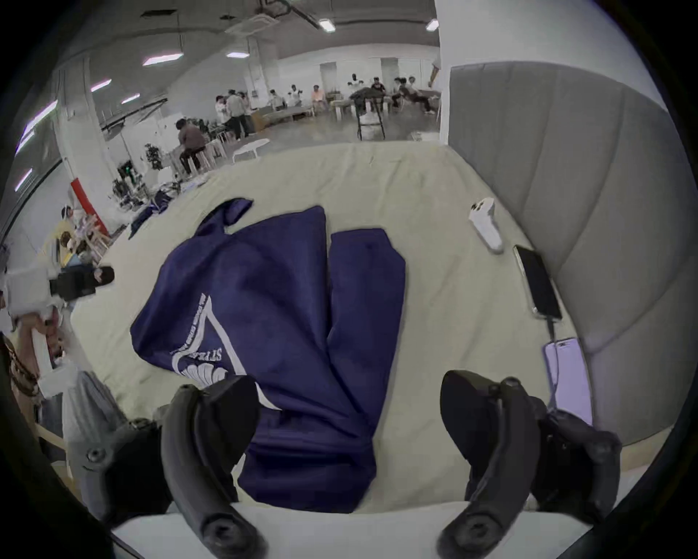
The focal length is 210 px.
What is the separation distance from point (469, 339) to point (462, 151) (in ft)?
2.351

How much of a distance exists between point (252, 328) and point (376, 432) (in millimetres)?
196

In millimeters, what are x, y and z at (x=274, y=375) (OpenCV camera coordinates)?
(-85, 108, 212)

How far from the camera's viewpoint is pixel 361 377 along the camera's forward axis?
0.679 feet

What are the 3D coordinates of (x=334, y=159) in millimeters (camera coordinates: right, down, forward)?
(-53, -436, 664)

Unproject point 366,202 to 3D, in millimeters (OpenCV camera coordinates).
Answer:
(38, -172, 439)

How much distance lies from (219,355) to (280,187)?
0.493 meters

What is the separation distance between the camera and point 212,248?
1.133ft

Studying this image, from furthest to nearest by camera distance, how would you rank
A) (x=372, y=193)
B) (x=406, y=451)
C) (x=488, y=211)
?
(x=372, y=193), (x=488, y=211), (x=406, y=451)

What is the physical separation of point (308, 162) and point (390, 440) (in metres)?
0.810

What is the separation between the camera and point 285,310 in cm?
26.0

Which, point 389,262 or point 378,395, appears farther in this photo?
point 389,262

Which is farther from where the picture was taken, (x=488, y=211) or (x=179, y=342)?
(x=488, y=211)

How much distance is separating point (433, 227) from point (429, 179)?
224 mm

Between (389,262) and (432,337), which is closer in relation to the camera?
(432,337)

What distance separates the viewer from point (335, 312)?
0.252m

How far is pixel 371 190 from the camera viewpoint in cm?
47.3

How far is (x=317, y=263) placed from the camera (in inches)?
11.74

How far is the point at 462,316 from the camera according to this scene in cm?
24.5

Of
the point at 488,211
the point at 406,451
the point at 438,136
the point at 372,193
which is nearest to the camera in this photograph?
the point at 406,451

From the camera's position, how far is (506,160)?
343mm

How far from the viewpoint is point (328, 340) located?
0.232m

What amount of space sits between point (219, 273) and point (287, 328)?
0.183m
